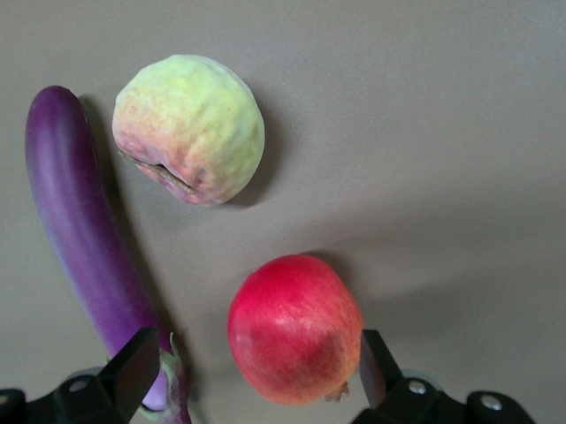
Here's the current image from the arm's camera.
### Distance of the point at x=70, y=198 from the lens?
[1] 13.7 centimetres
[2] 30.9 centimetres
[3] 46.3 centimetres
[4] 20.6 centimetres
4

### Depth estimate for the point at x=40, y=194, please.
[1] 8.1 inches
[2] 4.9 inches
1

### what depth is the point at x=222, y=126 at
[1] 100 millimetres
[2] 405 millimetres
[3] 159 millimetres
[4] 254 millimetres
3

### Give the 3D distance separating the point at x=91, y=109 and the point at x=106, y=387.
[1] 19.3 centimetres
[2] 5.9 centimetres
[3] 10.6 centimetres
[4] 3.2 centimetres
1

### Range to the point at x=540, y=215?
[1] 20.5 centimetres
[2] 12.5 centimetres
1

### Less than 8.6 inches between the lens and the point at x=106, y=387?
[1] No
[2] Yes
2

